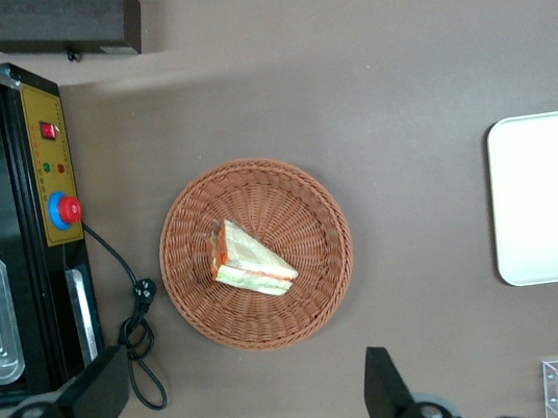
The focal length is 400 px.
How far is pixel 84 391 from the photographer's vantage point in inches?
4.49

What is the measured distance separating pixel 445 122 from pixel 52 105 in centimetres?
60.7

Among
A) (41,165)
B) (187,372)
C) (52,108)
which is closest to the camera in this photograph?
(41,165)

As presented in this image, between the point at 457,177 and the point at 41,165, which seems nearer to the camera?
the point at 41,165

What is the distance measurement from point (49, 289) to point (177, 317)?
0.663 feet

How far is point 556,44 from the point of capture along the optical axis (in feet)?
2.026

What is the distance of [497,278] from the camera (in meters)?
0.642

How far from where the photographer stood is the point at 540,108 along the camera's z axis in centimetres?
62.3

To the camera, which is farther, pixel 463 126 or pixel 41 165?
pixel 463 126

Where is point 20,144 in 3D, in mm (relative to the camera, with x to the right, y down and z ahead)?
(-343, -86, 536)

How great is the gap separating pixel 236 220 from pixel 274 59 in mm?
260

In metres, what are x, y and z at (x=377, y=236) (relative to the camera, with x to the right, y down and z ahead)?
(0.158, 0.045, 0.648)

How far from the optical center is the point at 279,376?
67.0 centimetres

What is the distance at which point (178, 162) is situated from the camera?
65.8 cm

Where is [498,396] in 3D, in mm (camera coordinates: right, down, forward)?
(363, 312, 653)

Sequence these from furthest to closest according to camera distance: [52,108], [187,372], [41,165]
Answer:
[187,372], [52,108], [41,165]

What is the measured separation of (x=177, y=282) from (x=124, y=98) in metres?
0.309

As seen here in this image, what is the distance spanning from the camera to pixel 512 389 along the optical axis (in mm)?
651

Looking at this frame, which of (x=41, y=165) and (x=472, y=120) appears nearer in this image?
(x=41, y=165)

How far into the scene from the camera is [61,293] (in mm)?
579

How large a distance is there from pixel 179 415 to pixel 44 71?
2.028 ft

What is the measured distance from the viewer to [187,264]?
647 millimetres

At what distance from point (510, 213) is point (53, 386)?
724 mm
